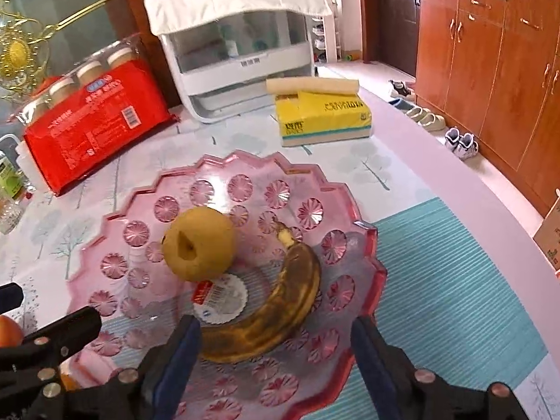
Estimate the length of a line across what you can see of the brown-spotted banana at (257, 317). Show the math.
Real span ≈ 11.4 cm
Opposite edges: (226, 363), (308, 246)
Span in pixels = √((308 - 226)² + (363 - 246)²) = 143 px
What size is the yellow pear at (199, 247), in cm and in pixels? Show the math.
Real span ≈ 6.3 cm
Opposite edges: (194, 207), (203, 280)
Span in pixels = √((203 - 194)² + (280 - 207)²) = 74 px
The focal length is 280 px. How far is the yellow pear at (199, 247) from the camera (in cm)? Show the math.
Depth = focal length · real span / span in pixels = 280 · 6.3 / 74 = 23.8 cm
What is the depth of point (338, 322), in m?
0.188
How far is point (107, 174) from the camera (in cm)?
44.4
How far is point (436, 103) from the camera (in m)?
1.603
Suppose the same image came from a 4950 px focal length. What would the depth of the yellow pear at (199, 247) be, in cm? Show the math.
Depth = focal length · real span / span in pixels = 4950 · 6.3 / 74 = 421.4 cm
